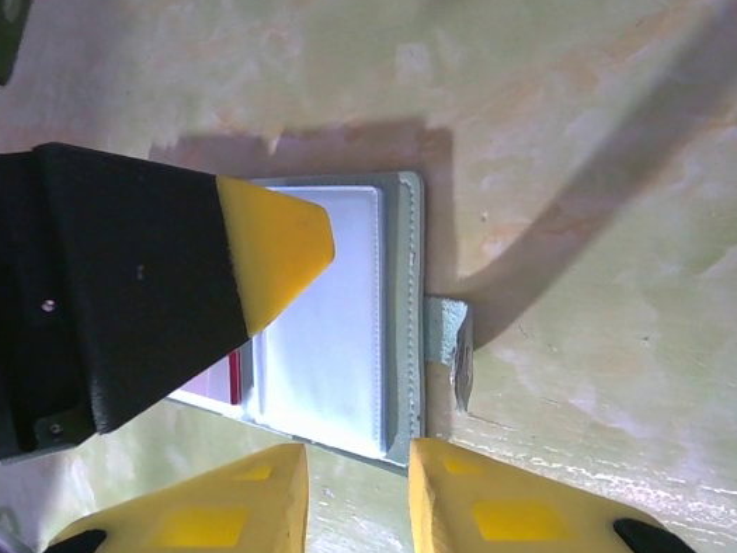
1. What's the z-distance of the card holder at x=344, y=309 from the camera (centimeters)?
19.4 centimeters
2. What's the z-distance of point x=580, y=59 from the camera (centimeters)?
14.9 centimeters
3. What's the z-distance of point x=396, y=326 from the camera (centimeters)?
18.3 centimeters
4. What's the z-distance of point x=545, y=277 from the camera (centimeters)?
16.2 centimeters
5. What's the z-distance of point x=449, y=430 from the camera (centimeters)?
18.6 centimeters
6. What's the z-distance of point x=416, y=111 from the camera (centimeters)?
17.8 centimeters
